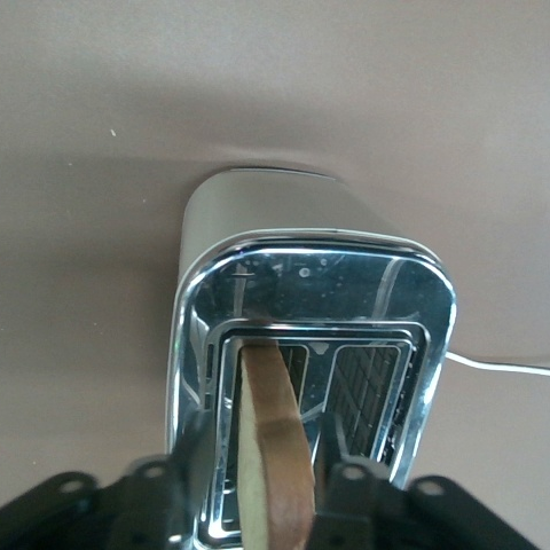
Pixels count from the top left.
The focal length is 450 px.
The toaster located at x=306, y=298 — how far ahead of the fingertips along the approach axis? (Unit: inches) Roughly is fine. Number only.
2
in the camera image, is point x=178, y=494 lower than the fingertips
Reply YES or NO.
YES
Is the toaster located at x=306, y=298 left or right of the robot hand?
right
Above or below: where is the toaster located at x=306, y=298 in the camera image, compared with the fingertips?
above
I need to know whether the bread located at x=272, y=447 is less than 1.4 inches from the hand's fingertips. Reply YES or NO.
YES
